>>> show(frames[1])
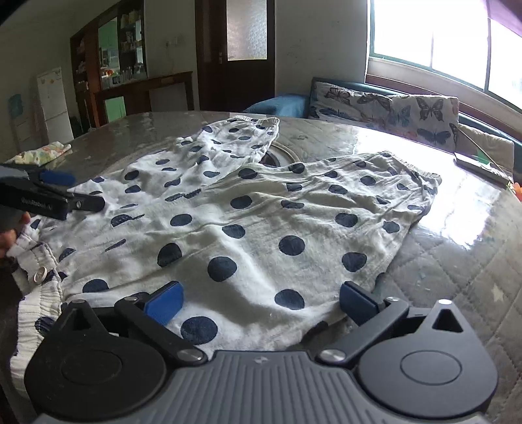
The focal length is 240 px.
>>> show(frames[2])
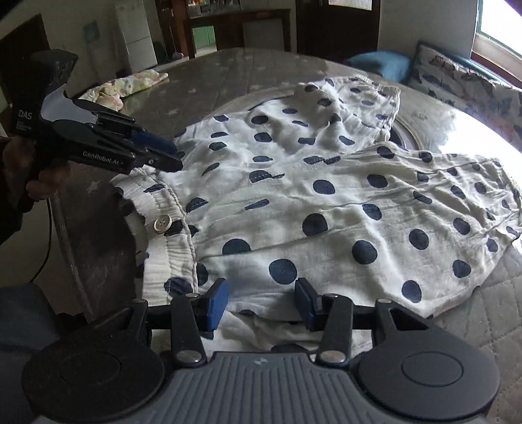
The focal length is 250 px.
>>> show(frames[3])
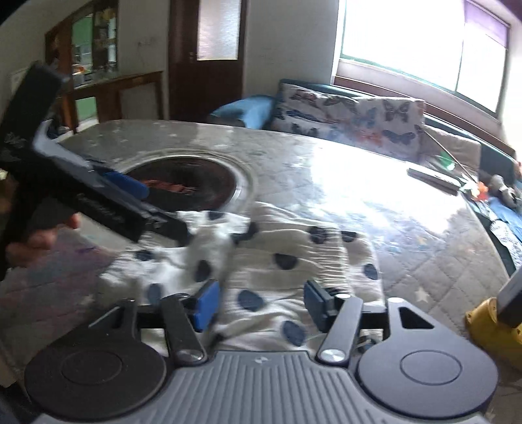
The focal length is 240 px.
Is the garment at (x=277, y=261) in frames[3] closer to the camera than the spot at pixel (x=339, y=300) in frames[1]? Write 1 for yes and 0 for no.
0
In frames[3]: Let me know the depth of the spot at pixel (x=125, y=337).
2.3 inches
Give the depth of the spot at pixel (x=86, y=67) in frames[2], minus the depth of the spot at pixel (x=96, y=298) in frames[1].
93.7 inches
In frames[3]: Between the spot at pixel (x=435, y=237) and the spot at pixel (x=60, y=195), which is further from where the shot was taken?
the spot at pixel (x=435, y=237)
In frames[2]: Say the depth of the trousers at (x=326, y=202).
7.8 inches
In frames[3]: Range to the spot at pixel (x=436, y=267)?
10.0 inches
